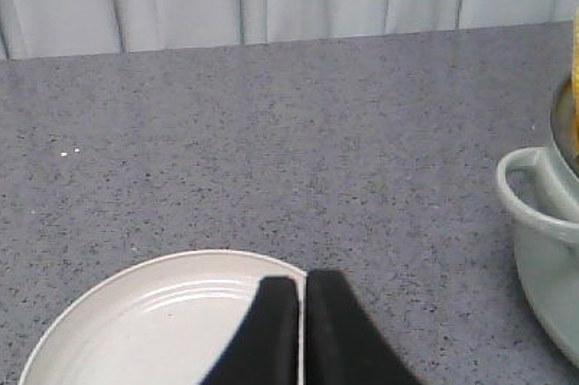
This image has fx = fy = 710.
From the hand camera's perspective, the white plate is offset from the gripper centerline by twenty-one centimetres down.
The z-distance from the camera to the white plate is forty-four centimetres.
The lateral offset of the white plate from the gripper fingertips is ten centimetres to the left.
